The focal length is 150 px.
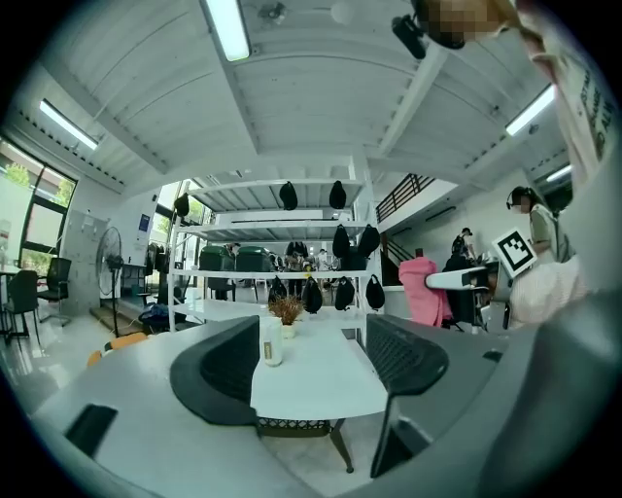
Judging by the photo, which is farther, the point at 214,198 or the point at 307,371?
the point at 214,198

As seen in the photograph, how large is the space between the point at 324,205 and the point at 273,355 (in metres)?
1.648

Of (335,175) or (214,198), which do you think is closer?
(214,198)

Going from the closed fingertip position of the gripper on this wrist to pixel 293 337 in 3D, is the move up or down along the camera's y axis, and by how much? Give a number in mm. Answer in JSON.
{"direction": "down", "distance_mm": 456}

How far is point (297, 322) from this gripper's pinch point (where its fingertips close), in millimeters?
1080

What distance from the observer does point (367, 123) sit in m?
1.530

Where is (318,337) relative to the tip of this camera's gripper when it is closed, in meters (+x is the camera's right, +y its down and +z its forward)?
(0.020, 0.471, 0.671)

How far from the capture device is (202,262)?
1.202m

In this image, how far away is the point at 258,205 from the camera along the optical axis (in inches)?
68.16

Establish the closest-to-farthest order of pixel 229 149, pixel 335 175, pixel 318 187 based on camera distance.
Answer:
pixel 318 187
pixel 229 149
pixel 335 175

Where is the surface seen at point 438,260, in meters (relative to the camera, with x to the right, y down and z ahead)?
(3.917, 0.398, 3.772)

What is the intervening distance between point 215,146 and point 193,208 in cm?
402.2

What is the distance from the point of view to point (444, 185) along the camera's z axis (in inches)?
107.44

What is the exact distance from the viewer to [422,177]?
11.413ft

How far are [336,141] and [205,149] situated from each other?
203.1cm

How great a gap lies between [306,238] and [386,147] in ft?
5.712

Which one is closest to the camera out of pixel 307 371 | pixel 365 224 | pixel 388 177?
pixel 307 371

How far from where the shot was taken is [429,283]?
0.708 ft

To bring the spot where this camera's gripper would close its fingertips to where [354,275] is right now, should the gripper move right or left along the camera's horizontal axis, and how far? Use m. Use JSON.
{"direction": "right", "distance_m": 0.314}

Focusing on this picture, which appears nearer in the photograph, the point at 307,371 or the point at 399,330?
the point at 399,330

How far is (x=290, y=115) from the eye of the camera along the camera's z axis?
1.442 meters

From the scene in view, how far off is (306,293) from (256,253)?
1.948 feet

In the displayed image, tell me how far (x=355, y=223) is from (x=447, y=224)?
424.9 cm

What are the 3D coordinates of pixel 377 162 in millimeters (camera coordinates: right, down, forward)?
(973, -1287, 1950)

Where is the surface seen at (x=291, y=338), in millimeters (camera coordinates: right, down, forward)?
(-126, 516, 745)

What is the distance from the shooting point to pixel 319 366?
0.484 metres

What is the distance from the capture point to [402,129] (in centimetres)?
138.6
